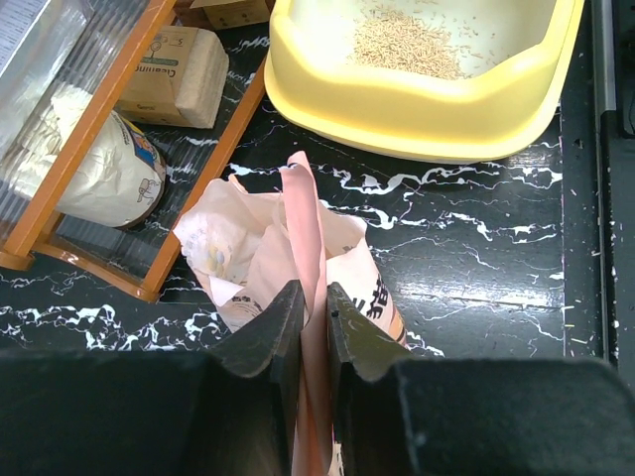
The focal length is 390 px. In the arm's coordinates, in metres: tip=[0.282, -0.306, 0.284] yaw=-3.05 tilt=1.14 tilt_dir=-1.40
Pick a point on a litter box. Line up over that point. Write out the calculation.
Litter box: pixel (512, 45)
Spot straight below the gripper: (313, 291)
Offset right in the picture ≈ 0.178 m
Offset up in the picture ≈ 0.310 m
Picture right, in the arm's axes = (cos(yaw), sin(yaw)) = (cos(-3.05), sin(-3.05)) = (-0.996, -0.091)
Picture up, in the arm's axes = (-sin(yaw), cos(yaw)) = (0.091, -0.996)
Move = offset right × picture right + offset up × picture up = 0.178 × (-0.996, -0.091) + 0.310 × (0.091, -0.996) = (-0.149, -0.325) m
New position = tip + move = (0.282, -0.306) + (-0.149, -0.325) = (0.133, -0.631) m
Length of the move = √((-0.149)² + (-0.325)²) = 0.358 m
Lined up to begin with (within 0.02 m)? 0.358 ≥ 0.02, so no
